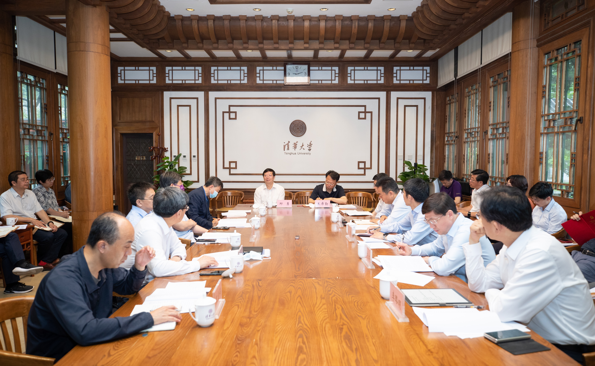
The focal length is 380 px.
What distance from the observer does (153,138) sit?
24.6 feet

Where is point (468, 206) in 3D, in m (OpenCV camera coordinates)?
(2.67, 0.36, 5.95)

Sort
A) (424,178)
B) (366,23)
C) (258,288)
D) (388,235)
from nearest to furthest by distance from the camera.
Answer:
(258,288) → (388,235) → (366,23) → (424,178)

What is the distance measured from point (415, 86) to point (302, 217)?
434cm

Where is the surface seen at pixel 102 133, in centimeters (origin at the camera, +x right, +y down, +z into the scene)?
(-224, -57, 439)

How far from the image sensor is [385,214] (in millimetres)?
4586

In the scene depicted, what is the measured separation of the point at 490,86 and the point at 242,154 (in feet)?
14.8

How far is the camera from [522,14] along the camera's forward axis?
4438mm

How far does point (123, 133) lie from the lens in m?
7.61

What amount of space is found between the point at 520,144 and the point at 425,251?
2574 mm

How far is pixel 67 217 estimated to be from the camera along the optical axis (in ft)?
17.8

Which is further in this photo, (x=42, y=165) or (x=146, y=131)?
(x=146, y=131)

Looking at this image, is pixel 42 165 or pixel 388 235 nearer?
pixel 388 235

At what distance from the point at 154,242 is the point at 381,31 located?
197 inches

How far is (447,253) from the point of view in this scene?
88.5 inches

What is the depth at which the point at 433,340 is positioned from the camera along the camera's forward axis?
4.70 feet

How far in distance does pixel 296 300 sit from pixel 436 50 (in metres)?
6.23

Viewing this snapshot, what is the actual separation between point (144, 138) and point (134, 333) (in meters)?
6.79

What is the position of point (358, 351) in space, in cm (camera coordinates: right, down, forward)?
(22, 61, 138)

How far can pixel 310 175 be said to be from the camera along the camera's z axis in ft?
25.2

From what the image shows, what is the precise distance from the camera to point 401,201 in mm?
3951

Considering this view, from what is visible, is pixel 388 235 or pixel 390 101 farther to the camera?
pixel 390 101

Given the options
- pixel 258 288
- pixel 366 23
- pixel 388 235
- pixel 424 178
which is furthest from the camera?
pixel 424 178
